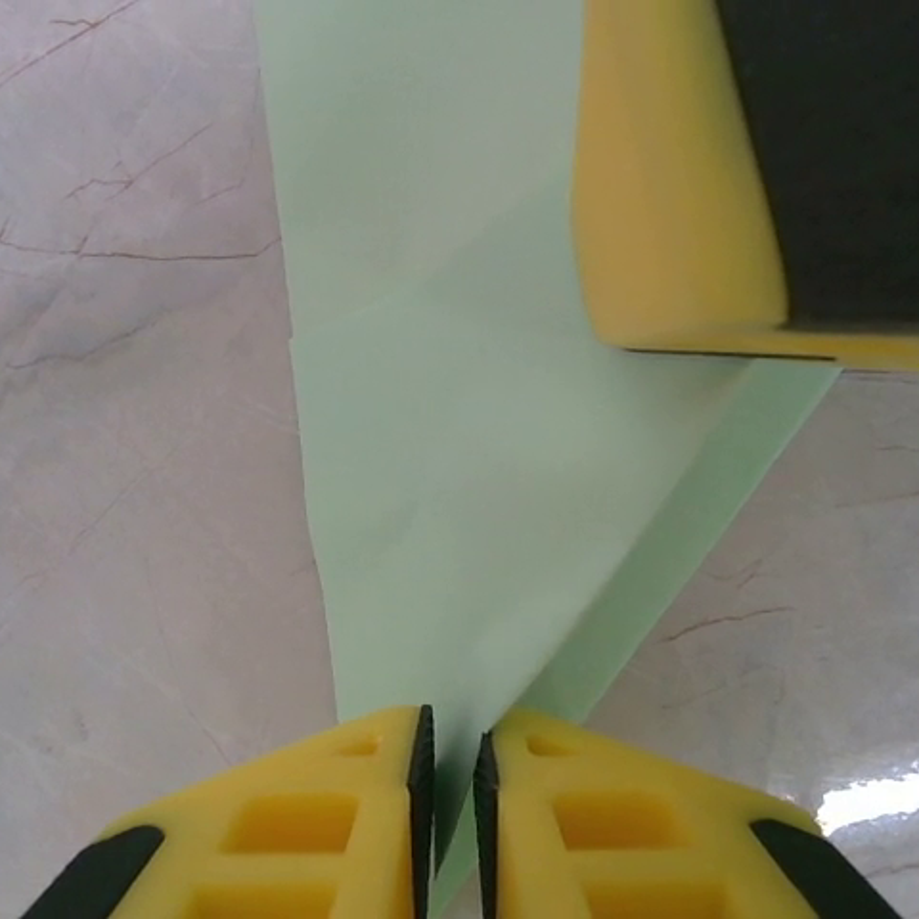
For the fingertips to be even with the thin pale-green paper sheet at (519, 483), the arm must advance 2.5 centimeters.
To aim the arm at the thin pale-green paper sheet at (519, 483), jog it 0.9 centimeters right and 2.4 centimeters up.
